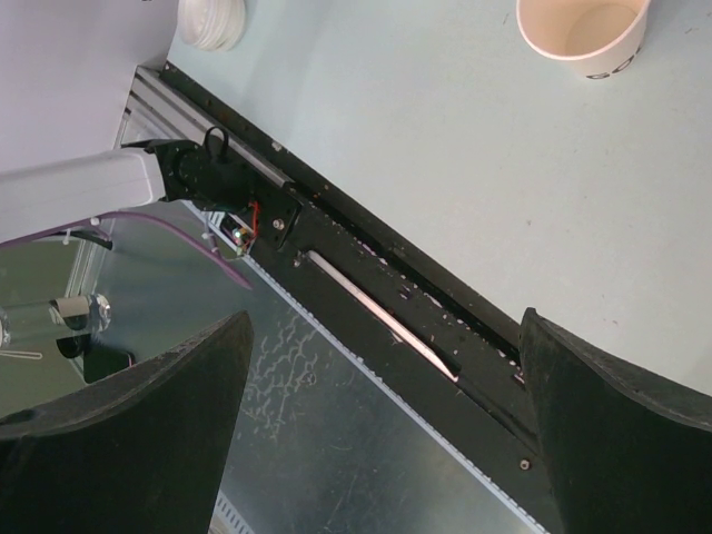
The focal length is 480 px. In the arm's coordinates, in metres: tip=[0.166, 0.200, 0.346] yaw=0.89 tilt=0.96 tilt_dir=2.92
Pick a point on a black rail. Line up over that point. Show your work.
Black rail: pixel (357, 278)
Spot straight below the gripper: (583, 265)
Error right in the picture ≈ -0.250 m
Error up in the picture ≈ -0.025 m
Picture right, in the arm's axes = (cos(yaw), sin(yaw)) = (cos(0.89), sin(0.89)) = (0.629, 0.777)
Picture up, in the arm's axes = (-sin(yaw), cos(yaw)) = (-0.777, 0.629)
Move = error right × picture right + error up × picture up = -0.250 × (0.629, 0.777) + (-0.025) × (-0.777, 0.629) = (-0.138, -0.210) m
Goal = tip + move = (0.166, 0.200) + (-0.138, -0.210) = (0.028, -0.010) m
Length of the move = √((-0.138)² + (-0.210)²) = 0.251 m
Lined up to begin with (within 0.02 m)? 0.251 ≥ 0.02, so no
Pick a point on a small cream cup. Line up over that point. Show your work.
Small cream cup: pixel (584, 33)
Spot straight below the gripper: (583, 265)
Error right in the picture ≈ -0.003 m
Error up in the picture ≈ 0.202 m
Picture right, in the arm's axes = (cos(yaw), sin(yaw)) = (cos(0.89), sin(0.89)) = (0.629, 0.777)
Picture up, in the arm's axes = (-sin(yaw), cos(yaw)) = (-0.777, 0.629)
Move = error right × picture right + error up × picture up = -0.003 × (0.629, 0.777) + 0.202 × (-0.777, 0.629) = (-0.159, 0.125) m
Goal = tip + move = (0.166, 0.200) + (-0.159, 0.125) = (0.007, 0.325) m
Length of the move = √((-0.159)² + 0.125²) = 0.202 m
Lined up to begin with (within 0.02 m)? 0.202 ≥ 0.02, so no
